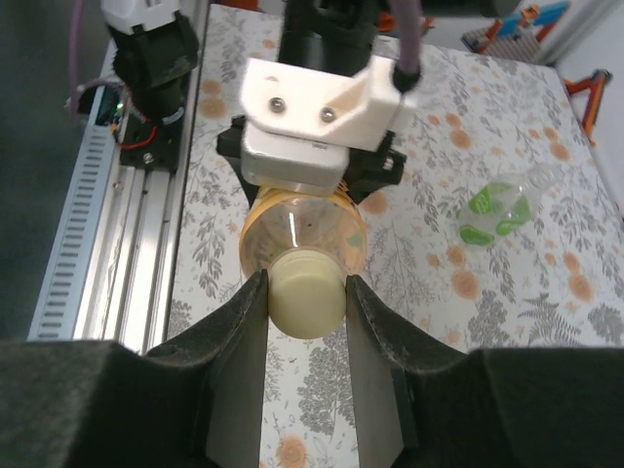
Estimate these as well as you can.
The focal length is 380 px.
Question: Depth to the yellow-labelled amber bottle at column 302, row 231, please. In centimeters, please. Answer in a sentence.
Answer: The camera sees the yellow-labelled amber bottle at column 302, row 231 at a depth of 17 centimeters.

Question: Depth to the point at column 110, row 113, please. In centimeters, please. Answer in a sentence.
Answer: The point at column 110, row 113 is at a depth of 52 centimeters.

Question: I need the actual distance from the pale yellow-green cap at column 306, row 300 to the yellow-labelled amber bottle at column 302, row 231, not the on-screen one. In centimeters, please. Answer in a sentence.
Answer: The estimated distance from the yellow-labelled amber bottle at column 302, row 231 to the pale yellow-green cap at column 306, row 300 is 4 centimeters.

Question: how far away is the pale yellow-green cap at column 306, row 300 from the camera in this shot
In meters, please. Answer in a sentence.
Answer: The z-distance from the camera to the pale yellow-green cap at column 306, row 300 is 0.14 meters.

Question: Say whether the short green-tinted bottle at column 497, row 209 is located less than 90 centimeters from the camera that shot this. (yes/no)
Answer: yes

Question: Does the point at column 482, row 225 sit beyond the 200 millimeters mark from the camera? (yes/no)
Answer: yes

